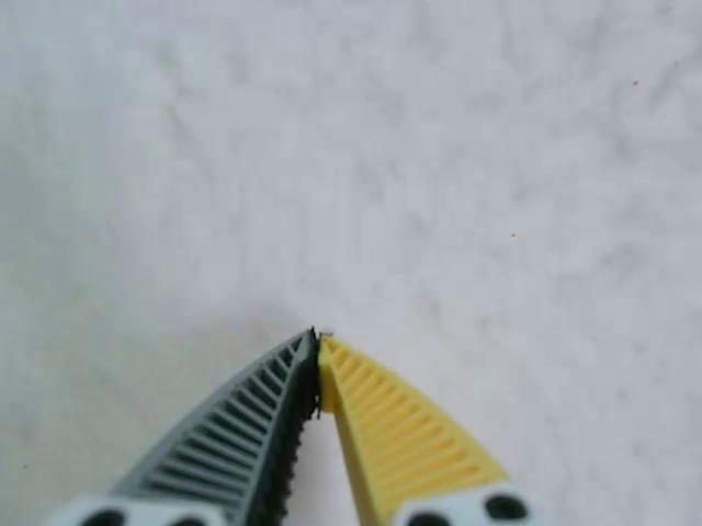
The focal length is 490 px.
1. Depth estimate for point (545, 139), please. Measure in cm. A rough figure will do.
14 cm
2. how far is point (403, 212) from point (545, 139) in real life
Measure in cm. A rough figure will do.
5 cm
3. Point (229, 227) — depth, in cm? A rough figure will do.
14 cm
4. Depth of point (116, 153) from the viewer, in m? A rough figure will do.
0.15 m
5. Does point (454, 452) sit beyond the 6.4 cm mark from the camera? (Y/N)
Y
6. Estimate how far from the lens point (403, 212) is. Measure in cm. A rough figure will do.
14 cm
